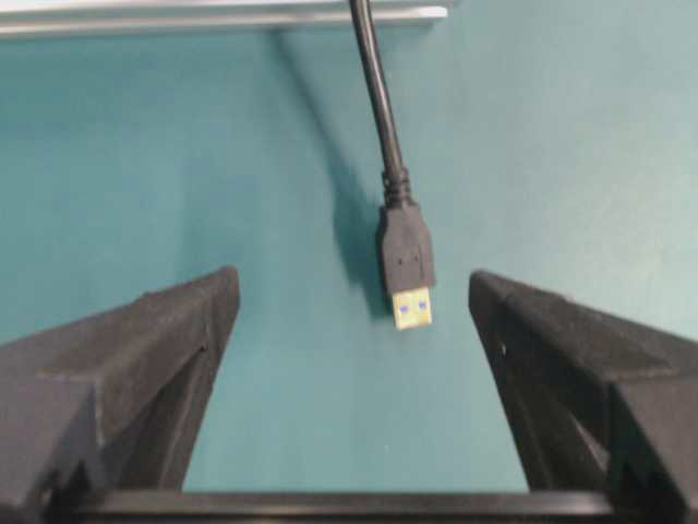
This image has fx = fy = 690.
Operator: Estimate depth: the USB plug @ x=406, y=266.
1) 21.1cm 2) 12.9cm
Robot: 1
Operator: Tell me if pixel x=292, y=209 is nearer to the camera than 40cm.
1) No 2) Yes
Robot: 2
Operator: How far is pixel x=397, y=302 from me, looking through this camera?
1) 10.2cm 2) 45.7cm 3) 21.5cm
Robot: 3
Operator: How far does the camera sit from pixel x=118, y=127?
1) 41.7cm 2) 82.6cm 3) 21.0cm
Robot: 3
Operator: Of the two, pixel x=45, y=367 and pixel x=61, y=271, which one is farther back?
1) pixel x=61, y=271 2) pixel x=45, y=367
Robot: 1
